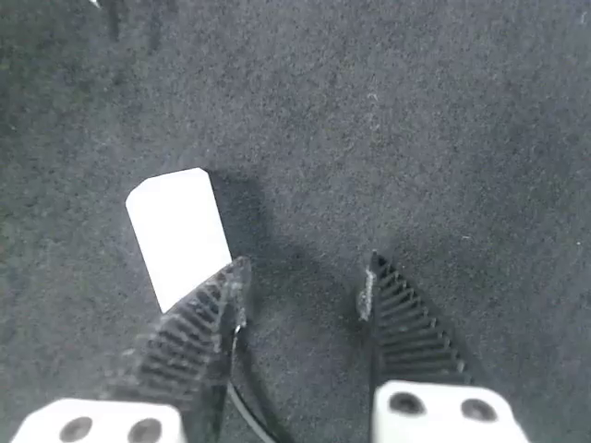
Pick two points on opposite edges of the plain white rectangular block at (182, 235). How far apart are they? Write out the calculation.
True size ≈ 2.7 cm
Opposite edges: (140, 250), (221, 223)
Size in the image = sqrt((221 - 140)^2 + (250 - 223)^2) = 85 px
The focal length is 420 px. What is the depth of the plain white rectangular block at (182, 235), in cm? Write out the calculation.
Depth = focal length * true size / size in the image = 420 * 2.7 / 85 = 13.3 cm
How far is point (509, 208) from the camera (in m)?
0.154
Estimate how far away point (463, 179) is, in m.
0.151
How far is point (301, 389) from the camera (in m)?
0.157
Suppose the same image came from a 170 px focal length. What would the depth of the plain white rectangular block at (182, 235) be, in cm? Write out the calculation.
Depth = focal length * true size / size in the image = 170 * 2.7 / 85 = 5.4 cm
